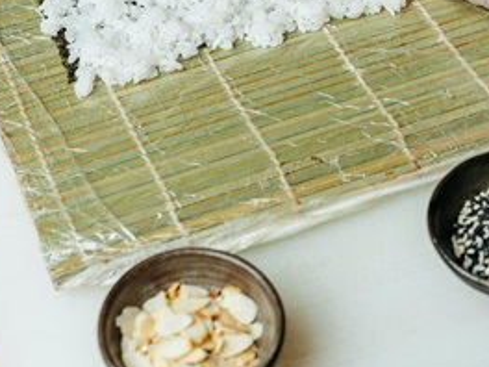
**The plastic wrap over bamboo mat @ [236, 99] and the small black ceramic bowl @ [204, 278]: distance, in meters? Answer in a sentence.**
From the plastic wrap over bamboo mat @ [236, 99] to the small black ceramic bowl @ [204, 278] it is 0.109 meters.

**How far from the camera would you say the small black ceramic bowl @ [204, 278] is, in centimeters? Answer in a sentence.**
From where the picture was taken, the small black ceramic bowl @ [204, 278] is about 86.8 centimeters away.

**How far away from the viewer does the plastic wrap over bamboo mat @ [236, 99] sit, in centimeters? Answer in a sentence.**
Seen from the camera, the plastic wrap over bamboo mat @ [236, 99] lies at a depth of 95.1 centimeters.

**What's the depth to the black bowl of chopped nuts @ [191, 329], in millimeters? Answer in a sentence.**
The depth of the black bowl of chopped nuts @ [191, 329] is 840 millimeters.

